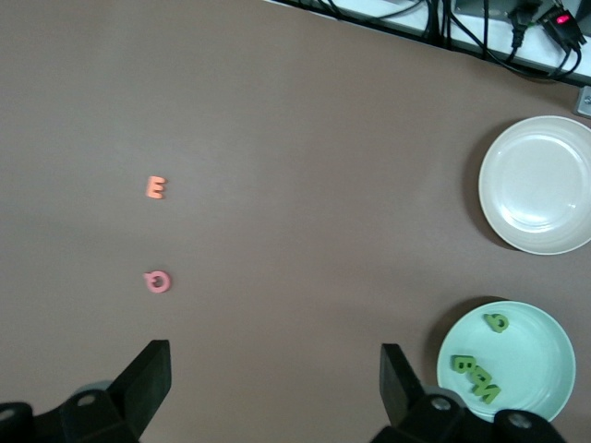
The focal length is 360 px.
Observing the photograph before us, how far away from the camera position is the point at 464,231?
0.529 metres

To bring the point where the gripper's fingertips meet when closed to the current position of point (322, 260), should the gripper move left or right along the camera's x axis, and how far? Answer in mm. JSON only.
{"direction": "right", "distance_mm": 46}

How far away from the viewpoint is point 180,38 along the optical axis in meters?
0.525

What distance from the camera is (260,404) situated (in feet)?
1.758

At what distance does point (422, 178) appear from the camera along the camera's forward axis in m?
0.528

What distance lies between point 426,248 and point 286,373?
0.279 m

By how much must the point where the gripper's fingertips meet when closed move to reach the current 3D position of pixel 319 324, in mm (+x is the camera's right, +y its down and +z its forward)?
(41, 85, 369)

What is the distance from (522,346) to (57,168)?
2.430 ft

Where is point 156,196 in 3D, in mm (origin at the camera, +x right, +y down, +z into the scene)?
(-209, -43, 526)

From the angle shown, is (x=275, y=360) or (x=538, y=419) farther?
(x=275, y=360)

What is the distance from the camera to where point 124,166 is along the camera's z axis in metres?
0.530

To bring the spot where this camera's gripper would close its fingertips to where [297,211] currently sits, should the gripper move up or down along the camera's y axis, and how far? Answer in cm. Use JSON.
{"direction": "up", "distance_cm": 8.2}

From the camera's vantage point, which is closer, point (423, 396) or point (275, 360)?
point (423, 396)

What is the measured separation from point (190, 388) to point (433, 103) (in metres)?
0.558

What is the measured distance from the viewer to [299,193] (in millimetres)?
529

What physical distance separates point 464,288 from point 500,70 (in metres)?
0.327

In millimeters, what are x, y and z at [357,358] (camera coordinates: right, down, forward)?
(89, 199, 534)

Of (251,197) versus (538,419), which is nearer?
(538,419)

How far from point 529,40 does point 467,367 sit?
1.601ft

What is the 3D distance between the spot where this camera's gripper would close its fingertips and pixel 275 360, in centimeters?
39.6

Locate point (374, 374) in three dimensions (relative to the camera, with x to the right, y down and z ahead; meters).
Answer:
(0.114, 0.223, 0.534)

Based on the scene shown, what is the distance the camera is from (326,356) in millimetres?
534

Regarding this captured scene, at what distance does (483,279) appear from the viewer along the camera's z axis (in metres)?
0.530

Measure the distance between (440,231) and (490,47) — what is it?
278mm

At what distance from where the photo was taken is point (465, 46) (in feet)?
1.727
